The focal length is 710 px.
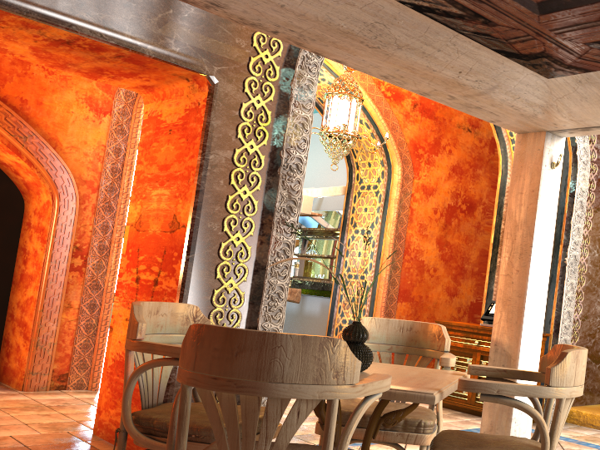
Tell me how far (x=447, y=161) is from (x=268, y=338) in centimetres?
905

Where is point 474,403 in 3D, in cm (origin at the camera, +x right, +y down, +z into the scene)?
(200, 208, 800)

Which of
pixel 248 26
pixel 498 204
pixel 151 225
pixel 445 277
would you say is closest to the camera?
pixel 248 26

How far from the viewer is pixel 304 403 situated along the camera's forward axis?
2.50 meters

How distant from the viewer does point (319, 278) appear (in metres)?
12.6

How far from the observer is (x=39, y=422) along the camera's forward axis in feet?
21.6

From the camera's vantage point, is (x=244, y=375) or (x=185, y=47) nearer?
(x=244, y=375)

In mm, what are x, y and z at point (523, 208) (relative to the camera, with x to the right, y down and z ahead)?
(1387, -115, 4374)

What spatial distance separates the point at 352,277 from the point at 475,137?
120 inches

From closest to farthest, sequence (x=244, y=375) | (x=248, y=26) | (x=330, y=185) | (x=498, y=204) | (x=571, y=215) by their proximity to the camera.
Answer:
(x=244, y=375) → (x=248, y=26) → (x=571, y=215) → (x=498, y=204) → (x=330, y=185)

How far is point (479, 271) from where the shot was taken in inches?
456

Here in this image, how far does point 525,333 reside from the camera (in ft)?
13.9

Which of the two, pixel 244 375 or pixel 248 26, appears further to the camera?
pixel 248 26

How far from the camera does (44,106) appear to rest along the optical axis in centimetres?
812

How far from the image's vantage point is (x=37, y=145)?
8051mm

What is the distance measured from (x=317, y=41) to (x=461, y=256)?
8.36 meters

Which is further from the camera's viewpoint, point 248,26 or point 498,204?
point 498,204

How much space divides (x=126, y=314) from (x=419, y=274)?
5669 mm

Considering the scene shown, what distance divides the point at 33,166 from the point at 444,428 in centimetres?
484

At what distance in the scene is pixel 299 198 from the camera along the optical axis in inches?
226

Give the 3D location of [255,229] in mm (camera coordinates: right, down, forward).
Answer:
(-302, 34, 5680)

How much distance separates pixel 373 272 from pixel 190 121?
5.44m

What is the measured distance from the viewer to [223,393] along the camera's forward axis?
8.38 ft
